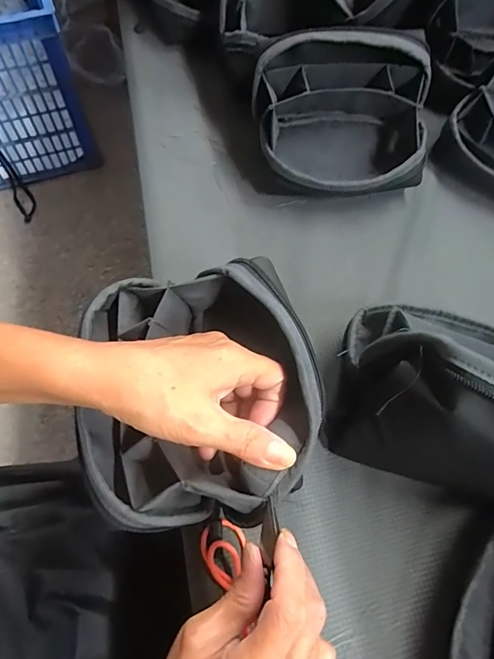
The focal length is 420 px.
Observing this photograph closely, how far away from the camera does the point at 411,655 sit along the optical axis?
0.265 metres

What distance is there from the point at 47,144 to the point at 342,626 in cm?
169.6

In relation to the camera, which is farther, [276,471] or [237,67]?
[237,67]

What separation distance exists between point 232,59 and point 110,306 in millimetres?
313

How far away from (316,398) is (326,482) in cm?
11.0

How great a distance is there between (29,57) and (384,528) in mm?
1566

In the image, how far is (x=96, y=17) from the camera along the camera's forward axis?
171.2 cm

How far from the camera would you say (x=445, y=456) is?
0.804ft

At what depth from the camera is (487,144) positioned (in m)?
0.454

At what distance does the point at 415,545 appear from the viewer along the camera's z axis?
0.975 feet

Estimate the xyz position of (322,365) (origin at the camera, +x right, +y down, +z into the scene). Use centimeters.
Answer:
(6.4, 3.0, 35.7)

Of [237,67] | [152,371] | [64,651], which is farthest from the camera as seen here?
[237,67]

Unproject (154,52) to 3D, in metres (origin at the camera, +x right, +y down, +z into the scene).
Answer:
(-0.125, -0.373, 0.562)

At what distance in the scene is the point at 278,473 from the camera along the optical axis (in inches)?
8.86

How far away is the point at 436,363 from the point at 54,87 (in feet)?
5.173

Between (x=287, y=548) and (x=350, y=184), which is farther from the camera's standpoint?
(x=350, y=184)

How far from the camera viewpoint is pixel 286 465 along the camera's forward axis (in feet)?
0.723

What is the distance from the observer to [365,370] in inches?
11.01

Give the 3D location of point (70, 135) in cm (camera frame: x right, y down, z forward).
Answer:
(-63.8, -70.1, 150.7)

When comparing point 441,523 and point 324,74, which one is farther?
point 324,74

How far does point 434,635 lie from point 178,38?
67.3cm

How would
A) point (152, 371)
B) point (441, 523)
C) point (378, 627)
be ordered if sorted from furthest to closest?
1. point (441, 523)
2. point (378, 627)
3. point (152, 371)

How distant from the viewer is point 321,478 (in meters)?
0.311
